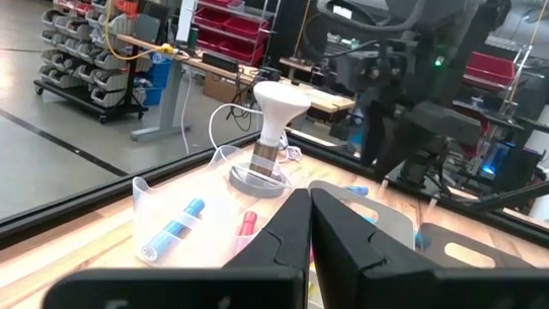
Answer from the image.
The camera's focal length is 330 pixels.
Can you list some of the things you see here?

Markers, a white bulb-shaped object, tables, red bins, cables

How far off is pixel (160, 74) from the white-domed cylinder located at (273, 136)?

The 3D distance between the white-domed cylinder located at (273, 136) and pixel (160, 74) comes to 3.21 meters.

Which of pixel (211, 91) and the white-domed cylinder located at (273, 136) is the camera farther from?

Between pixel (211, 91) and the white-domed cylinder located at (273, 136), the greater distance from the camera belongs to pixel (211, 91).

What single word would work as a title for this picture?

Workshop

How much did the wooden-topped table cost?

Can't tell from a photo

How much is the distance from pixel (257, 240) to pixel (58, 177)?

The vector from pixel (257, 240) to pixel (58, 177) has a length of 2.32 meters.

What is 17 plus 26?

It's 43

